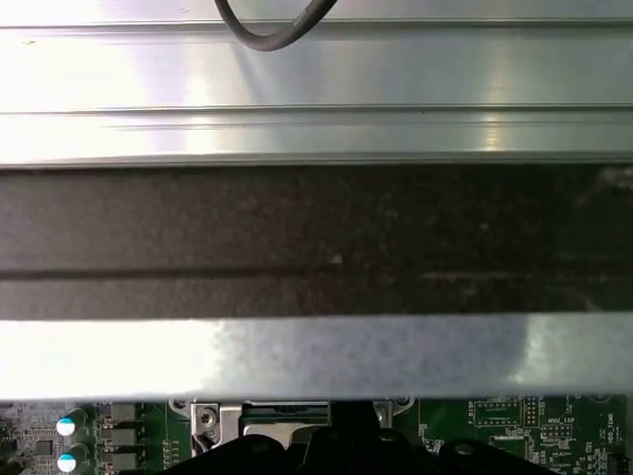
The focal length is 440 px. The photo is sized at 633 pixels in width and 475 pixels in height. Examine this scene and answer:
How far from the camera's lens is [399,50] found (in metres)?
0.206

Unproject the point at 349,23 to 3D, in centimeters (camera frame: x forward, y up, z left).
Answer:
(20.3, 9.8, -1.5)

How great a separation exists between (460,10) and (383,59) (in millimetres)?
40

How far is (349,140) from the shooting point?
0.212 m

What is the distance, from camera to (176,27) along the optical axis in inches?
8.19

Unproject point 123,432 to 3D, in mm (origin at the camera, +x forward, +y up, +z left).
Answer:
(178, -80, 79)

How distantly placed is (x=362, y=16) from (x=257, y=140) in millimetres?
74

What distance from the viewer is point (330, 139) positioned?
0.212m

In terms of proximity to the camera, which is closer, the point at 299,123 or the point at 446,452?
the point at 446,452

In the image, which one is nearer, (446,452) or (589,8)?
(446,452)

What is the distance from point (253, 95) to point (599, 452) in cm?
22.2

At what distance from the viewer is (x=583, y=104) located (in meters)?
0.204

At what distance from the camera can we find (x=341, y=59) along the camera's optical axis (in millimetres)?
207

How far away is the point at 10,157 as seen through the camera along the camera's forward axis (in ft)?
0.713

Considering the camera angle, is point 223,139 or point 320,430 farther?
point 223,139

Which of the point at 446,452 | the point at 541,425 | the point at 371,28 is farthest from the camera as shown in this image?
the point at 371,28

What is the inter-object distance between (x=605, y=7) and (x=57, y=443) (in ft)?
1.014

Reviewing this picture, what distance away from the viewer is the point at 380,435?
113mm

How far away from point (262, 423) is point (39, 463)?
99 mm

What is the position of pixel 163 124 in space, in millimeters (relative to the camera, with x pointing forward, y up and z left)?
(215, 54, 73)

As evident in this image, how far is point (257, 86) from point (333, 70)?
0.121ft

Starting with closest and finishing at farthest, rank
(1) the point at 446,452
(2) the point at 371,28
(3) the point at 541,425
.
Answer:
(1) the point at 446,452
(3) the point at 541,425
(2) the point at 371,28

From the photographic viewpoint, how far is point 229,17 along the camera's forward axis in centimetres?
20.0
